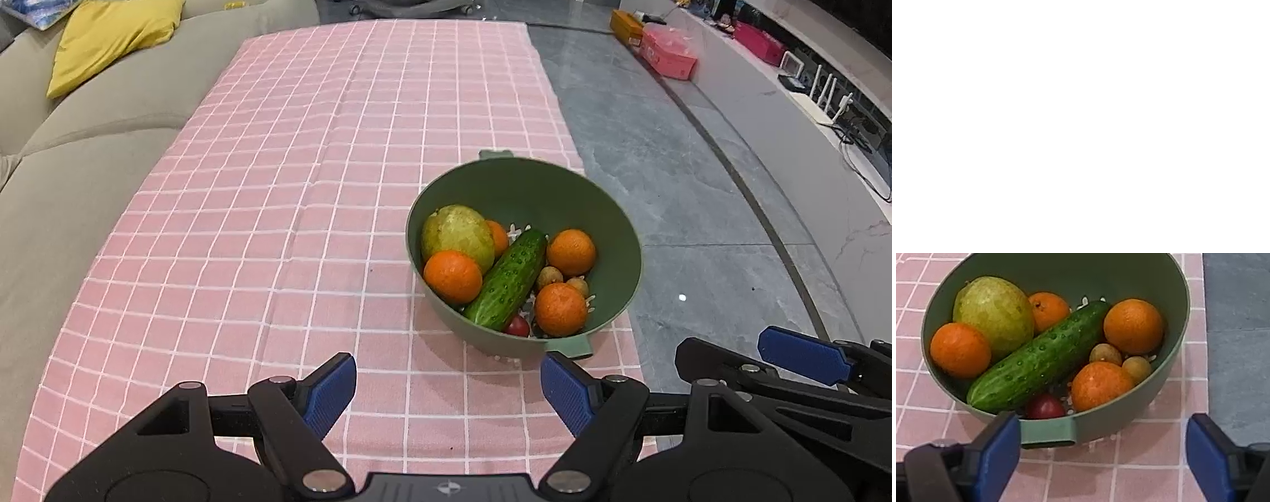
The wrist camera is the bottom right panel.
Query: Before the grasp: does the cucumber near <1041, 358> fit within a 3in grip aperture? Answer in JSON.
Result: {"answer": true}
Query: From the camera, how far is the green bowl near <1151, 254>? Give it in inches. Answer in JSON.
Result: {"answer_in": 15}
